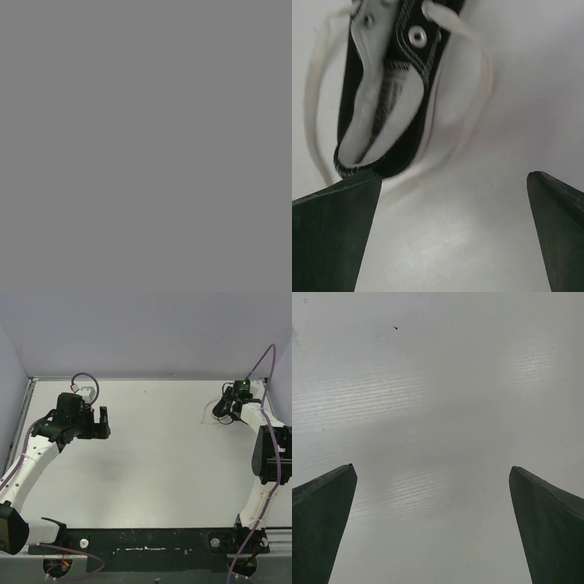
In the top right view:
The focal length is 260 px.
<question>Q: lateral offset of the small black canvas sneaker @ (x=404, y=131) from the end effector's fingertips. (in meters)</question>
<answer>0.034 to the left</answer>
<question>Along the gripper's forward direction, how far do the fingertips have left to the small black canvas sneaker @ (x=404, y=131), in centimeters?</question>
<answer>4.3</answer>
